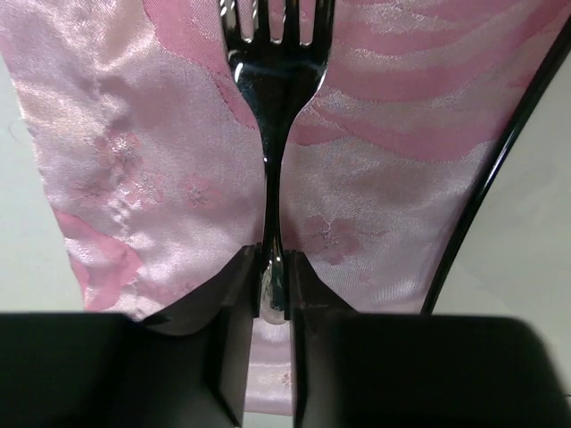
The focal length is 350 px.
How far is it from the fingertips to the silver fork at (x=278, y=75)?
3.0 inches
